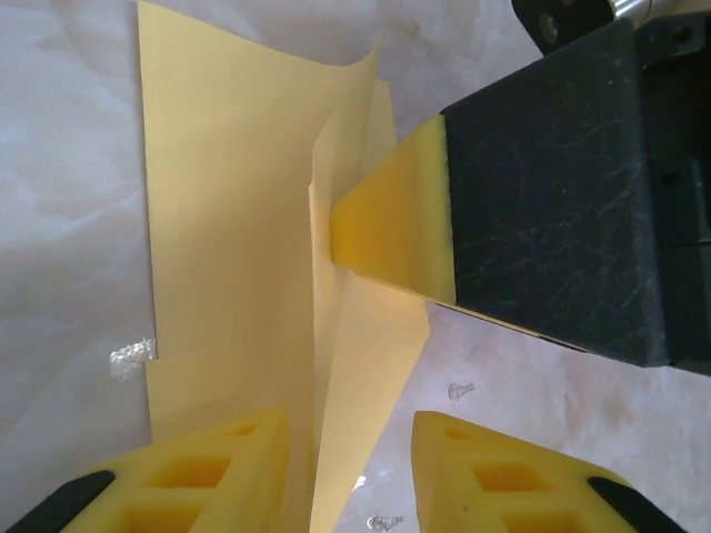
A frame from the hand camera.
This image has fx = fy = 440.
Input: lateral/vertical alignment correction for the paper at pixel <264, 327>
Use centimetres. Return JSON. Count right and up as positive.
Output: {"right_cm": -2.5, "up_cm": 0.2}
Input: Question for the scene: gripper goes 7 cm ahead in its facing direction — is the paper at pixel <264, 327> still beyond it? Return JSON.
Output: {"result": false}
